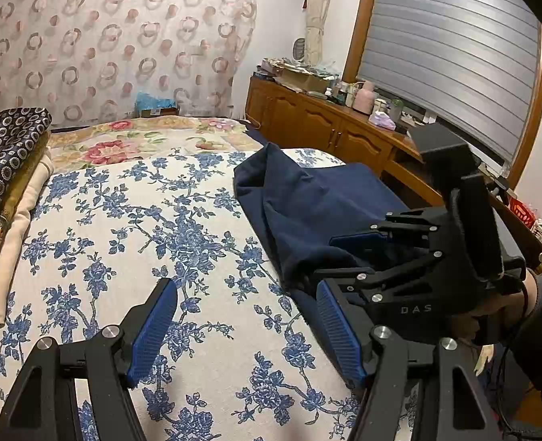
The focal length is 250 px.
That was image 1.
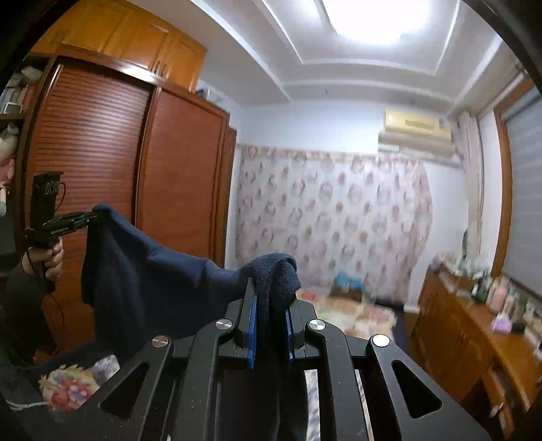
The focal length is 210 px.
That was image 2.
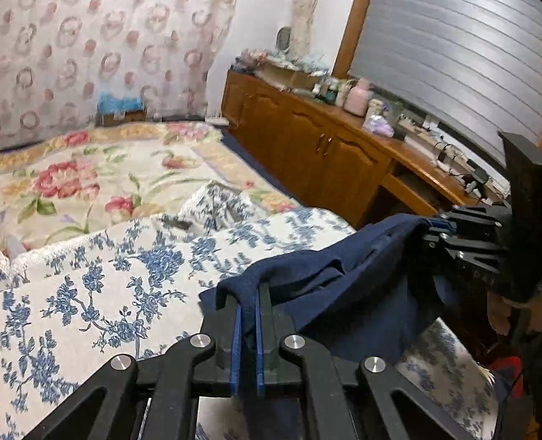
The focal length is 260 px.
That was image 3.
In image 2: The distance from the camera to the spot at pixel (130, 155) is 0.951 metres.
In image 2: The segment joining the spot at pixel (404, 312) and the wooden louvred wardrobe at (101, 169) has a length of 2.768 metres.
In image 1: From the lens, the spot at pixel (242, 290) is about 0.197 metres away.
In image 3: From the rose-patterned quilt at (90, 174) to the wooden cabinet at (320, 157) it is 1.122 metres.
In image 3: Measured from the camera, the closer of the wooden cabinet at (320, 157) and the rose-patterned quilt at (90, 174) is the rose-patterned quilt.
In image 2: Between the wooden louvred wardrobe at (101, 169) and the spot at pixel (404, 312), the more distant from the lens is the spot at pixel (404, 312).
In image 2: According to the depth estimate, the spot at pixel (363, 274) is 2.015 metres from the camera.
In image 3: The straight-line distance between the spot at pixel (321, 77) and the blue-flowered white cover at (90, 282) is 1.728 metres.
